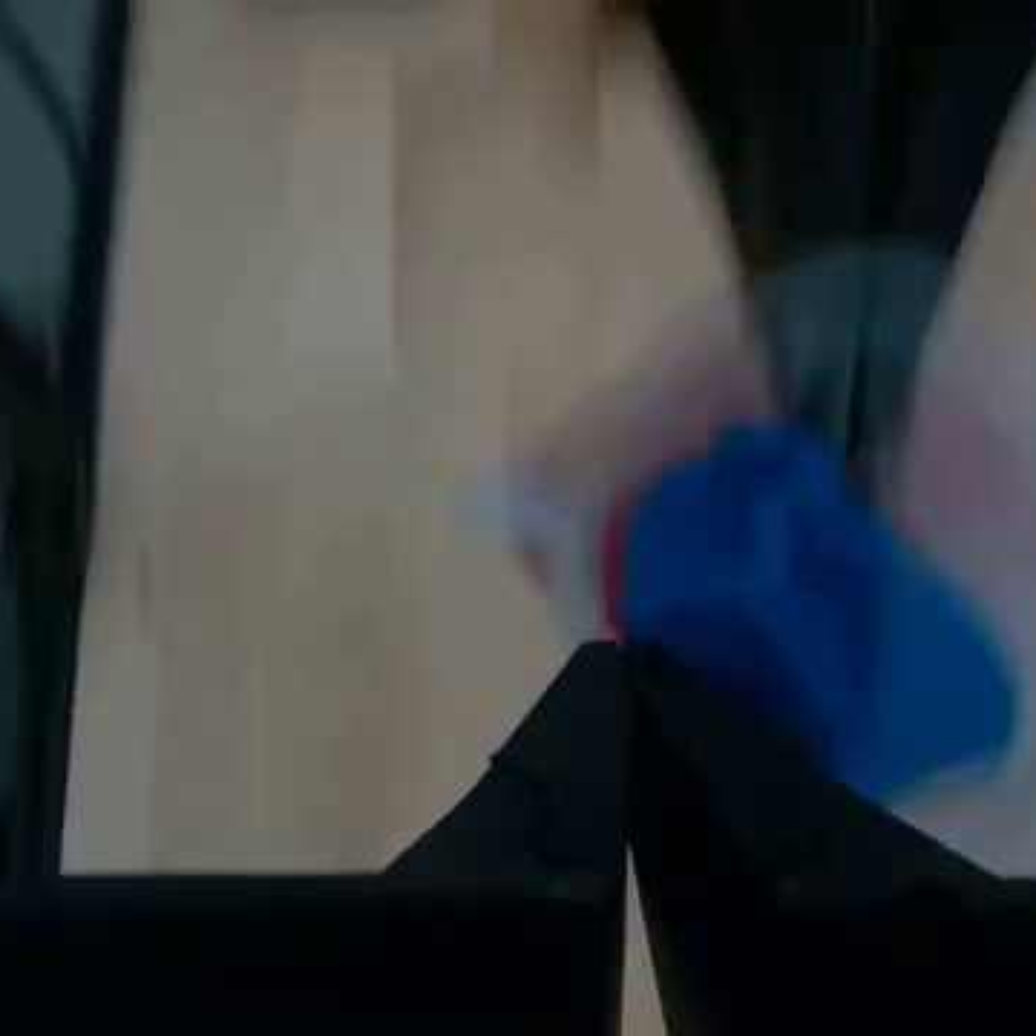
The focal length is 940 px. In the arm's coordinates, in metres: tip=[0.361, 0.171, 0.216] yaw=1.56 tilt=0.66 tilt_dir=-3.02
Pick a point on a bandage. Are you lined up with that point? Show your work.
Bandage: at (812, 611)
Going straight down, the gripper lands at: (632, 764)
Gap right in the picture ≈ 0.022 m
Gap up in the picture ≈ 0.007 m
Picture right, in the arm's axes = (cos(yaw), sin(yaw)) = (cos(1.56), sin(1.56)) = (0.011, 1.000)
Picture up, in the arm's axes = (-sin(yaw), cos(yaw)) = (-1.000, 0.011)
Move = gap right * picture right + gap up * picture up = 0.022 * (0.011, 1.000) + 0.007 * (-1.000, 0.011) = (-0.007, 0.022) m
Target = tip + move = (0.361, 0.171) + (-0.007, 0.022) = (0.354, 0.193) m
Distance to move = sqrt((-0.007)^2 + 0.022^2) = 0.023 m
Lined up (within 0.02 m)? 0.023 >= 0.02, so no
